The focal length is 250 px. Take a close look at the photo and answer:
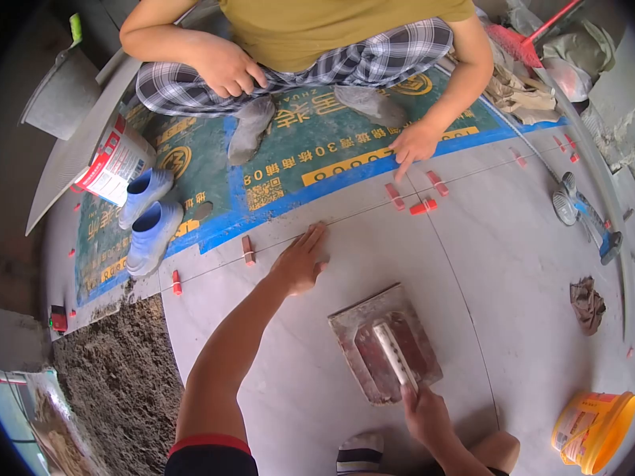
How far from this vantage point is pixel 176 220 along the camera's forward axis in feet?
2.04

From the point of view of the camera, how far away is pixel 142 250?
56.2cm

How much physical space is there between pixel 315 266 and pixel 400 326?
21.3cm

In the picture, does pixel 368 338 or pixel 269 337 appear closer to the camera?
pixel 368 338

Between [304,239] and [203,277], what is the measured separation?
0.29 metres

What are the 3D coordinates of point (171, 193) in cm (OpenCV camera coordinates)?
(-47.7, -14.7, 68.7)

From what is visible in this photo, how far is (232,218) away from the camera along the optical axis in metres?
0.62

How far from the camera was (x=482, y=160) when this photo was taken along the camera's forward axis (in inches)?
20.97

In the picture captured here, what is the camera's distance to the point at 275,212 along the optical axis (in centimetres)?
59.7

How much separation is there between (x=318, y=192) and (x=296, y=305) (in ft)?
0.90

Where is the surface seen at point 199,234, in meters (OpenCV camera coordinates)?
(-0.328, -0.012, 0.625)

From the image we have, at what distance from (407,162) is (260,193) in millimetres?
375

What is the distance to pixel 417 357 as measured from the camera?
38.3cm

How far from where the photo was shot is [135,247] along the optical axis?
1.824 feet

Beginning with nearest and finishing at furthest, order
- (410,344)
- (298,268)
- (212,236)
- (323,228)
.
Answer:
(410,344) → (298,268) → (323,228) → (212,236)

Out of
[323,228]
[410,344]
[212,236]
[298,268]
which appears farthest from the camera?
[212,236]

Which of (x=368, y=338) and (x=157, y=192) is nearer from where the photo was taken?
(x=368, y=338)

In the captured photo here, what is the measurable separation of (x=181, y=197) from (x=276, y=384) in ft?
1.98

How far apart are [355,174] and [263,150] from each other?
275mm

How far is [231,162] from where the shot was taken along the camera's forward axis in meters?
0.65

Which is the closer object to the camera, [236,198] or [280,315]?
[280,315]

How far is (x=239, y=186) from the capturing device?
2.095 feet

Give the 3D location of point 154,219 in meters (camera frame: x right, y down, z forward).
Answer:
(-0.464, -0.056, 0.578)
